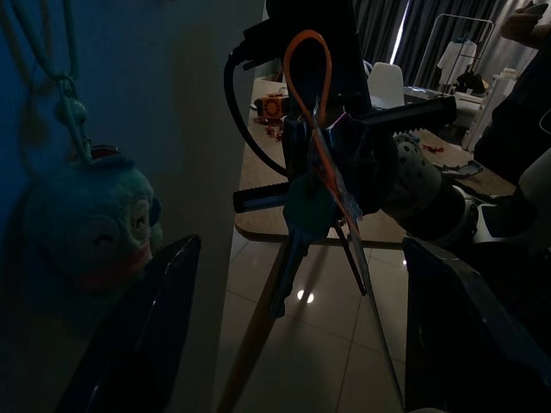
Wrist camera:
distance camera to point (173, 114) (inches) = 10.4
closer to camera (point (156, 232) vs point (7, 247)) = point (7, 247)
point (80, 189)/point (541, 249) closer to camera = point (80, 189)
point (38, 292) z distance from camera (inches) = 6.4
distance camera to point (33, 141) (inches) = 6.3
